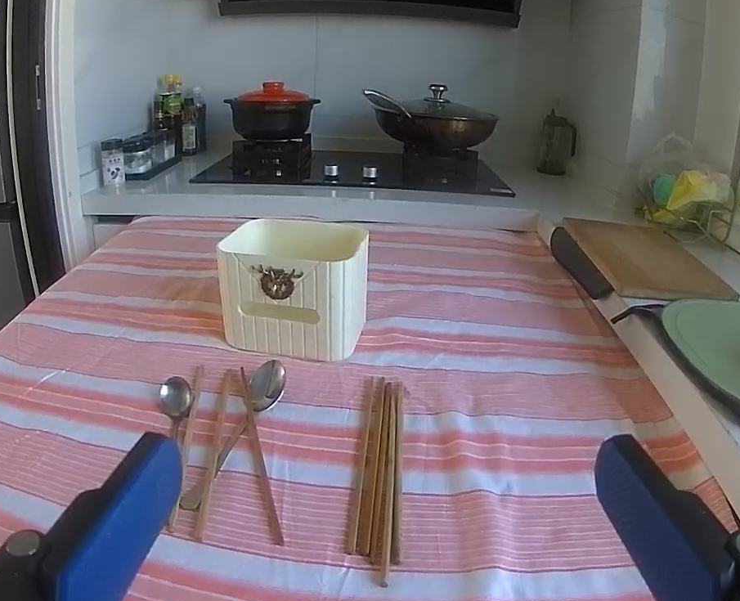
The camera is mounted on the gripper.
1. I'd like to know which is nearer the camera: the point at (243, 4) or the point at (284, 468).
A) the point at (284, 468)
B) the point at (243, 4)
A)
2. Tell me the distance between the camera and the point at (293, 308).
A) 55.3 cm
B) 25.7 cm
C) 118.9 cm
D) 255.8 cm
A)
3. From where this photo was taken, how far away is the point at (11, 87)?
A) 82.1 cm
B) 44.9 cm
A)
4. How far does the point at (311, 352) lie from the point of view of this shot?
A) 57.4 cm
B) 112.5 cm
A)
